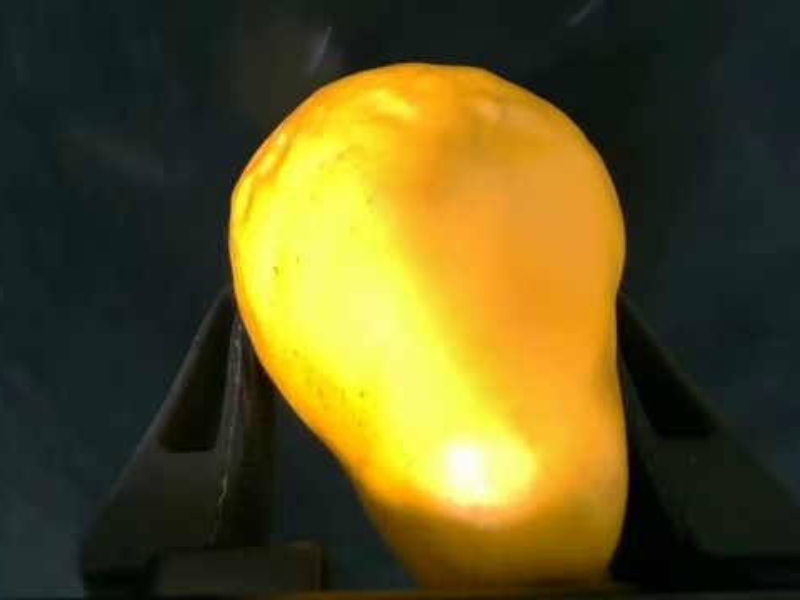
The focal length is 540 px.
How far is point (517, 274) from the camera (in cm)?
7.2
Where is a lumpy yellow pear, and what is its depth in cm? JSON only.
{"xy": [427, 230], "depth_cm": 7.1}
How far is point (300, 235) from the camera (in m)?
0.076
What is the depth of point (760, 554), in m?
0.064
